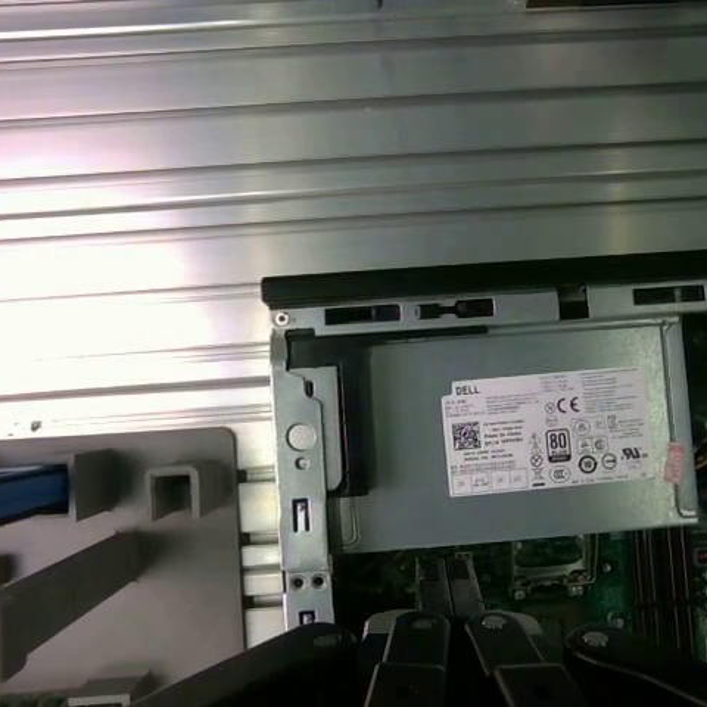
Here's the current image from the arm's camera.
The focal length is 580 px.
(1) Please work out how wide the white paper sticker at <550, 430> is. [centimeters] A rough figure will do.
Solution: 4
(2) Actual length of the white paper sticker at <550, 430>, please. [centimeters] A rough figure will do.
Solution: 8
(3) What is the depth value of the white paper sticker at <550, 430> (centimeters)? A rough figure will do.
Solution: 22
